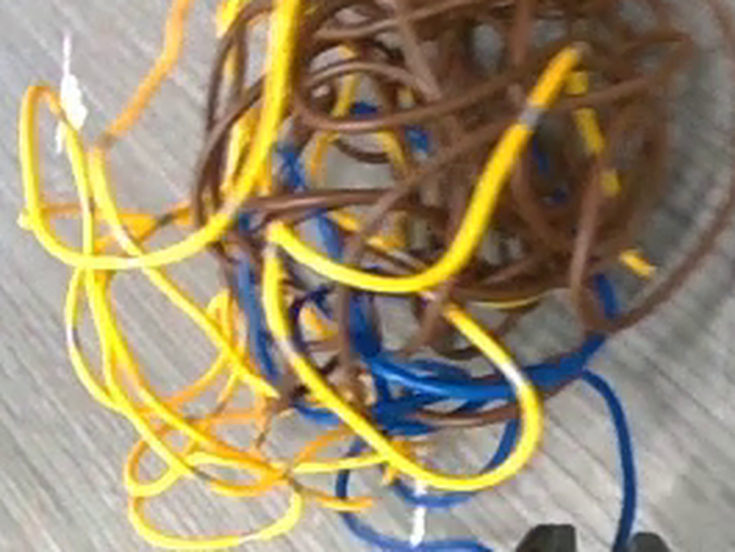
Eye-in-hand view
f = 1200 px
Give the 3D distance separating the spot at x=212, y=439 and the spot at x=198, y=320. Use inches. Close to 0.9 in.
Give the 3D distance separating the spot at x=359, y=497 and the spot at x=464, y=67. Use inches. Close to 3.0 in.
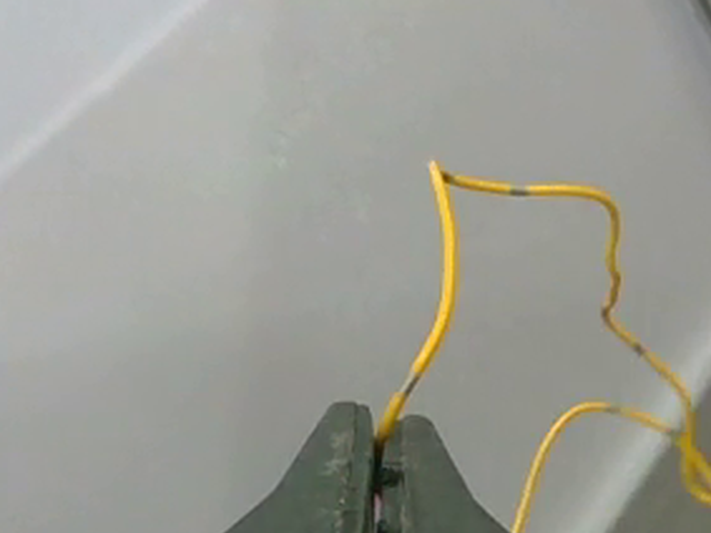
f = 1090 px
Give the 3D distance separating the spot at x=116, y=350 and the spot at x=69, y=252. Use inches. Close to 2.9 in.
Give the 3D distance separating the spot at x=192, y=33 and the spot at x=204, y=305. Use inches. Close to 7.4 in.
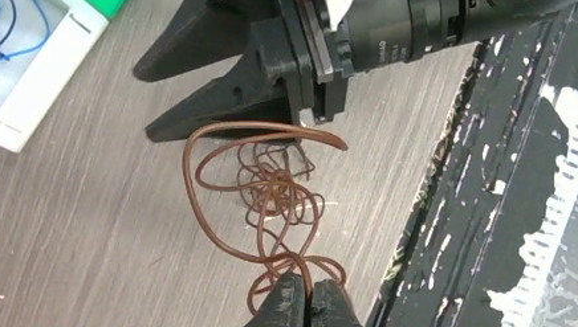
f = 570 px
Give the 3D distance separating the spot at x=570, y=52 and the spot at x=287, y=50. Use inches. Close to 15.2 in.
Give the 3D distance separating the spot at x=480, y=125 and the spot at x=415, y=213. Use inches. Close to 3.8 in.
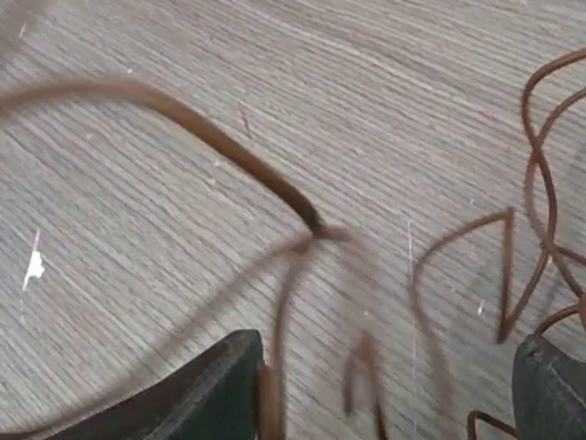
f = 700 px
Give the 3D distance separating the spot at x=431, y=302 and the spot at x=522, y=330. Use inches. Close to 1.0 in.
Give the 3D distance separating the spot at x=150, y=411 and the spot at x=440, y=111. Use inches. Close to 5.6 in.
